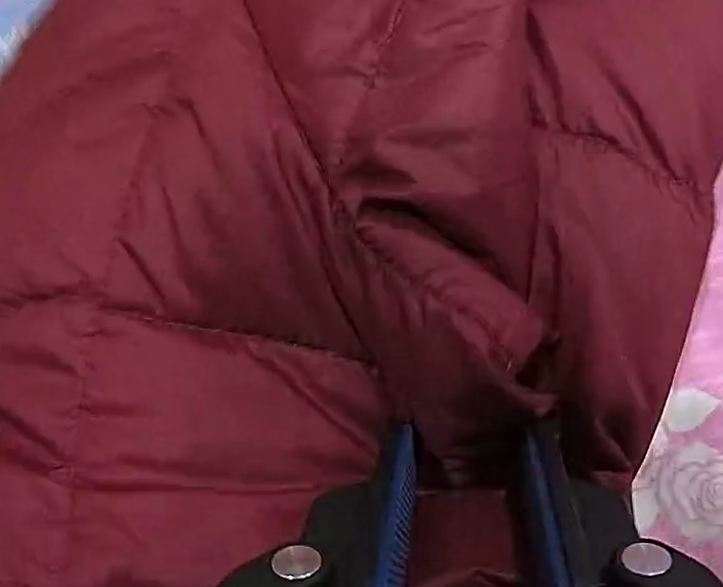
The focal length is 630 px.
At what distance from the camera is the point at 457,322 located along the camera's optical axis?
0.376 ft

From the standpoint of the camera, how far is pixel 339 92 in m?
0.144

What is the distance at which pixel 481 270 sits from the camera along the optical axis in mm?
122

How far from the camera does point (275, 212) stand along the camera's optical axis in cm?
14.2

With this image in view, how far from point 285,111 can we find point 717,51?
0.114 metres

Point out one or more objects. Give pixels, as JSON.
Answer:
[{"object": "jacket", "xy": [215, 234]}]

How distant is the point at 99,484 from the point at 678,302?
0.472 ft

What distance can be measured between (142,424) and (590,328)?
0.105 meters

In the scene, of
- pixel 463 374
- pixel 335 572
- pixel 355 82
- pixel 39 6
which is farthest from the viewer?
pixel 39 6

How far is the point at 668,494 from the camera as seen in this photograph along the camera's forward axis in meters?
0.126

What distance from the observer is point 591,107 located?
0.449ft

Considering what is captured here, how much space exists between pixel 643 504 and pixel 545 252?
0.063 m

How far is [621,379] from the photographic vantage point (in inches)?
4.67

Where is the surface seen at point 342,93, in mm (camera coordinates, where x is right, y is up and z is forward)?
(-5, 47, 144)

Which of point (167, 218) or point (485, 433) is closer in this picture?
point (485, 433)

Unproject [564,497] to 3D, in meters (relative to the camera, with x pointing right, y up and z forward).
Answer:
(0.030, -0.032, 0.090)

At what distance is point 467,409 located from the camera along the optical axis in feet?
0.384

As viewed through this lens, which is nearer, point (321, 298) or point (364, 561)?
point (364, 561)
